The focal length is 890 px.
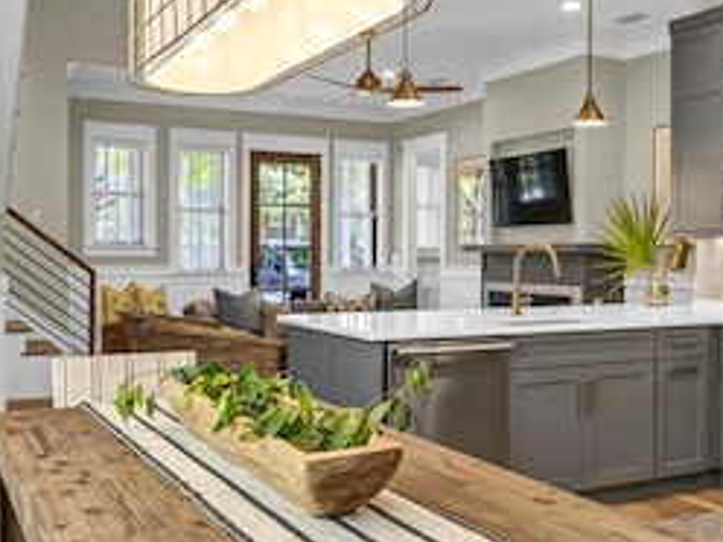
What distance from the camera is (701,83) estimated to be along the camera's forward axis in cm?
481

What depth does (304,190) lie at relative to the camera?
33.5 ft

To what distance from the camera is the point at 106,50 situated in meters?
7.17

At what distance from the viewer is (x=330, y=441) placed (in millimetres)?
1563

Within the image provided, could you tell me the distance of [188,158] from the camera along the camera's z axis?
942 centimetres

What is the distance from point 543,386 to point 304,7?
246 centimetres

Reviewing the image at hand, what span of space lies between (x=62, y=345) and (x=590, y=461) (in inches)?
172

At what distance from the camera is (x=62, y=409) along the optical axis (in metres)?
2.57

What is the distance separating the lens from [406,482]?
69.8 inches

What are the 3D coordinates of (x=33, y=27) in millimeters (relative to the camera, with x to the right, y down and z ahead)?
(-2537, -1896, 6977)

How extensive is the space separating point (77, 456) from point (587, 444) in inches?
105

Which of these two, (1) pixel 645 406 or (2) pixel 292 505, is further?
(1) pixel 645 406

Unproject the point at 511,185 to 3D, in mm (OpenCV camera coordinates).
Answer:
(1391, -797, 8164)

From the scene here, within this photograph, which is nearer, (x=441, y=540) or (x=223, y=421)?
(x=441, y=540)

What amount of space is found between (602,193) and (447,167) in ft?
8.74

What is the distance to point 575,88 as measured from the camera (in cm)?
742

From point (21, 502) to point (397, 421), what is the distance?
73 cm

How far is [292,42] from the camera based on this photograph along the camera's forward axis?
80.1 inches

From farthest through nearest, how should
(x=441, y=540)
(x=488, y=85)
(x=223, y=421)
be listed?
(x=488, y=85), (x=223, y=421), (x=441, y=540)

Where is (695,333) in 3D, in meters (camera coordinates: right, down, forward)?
(1.64, 0.30, 4.35)

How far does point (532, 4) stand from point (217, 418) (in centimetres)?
516

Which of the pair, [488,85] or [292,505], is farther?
[488,85]

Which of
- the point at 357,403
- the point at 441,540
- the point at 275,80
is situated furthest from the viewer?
the point at 357,403
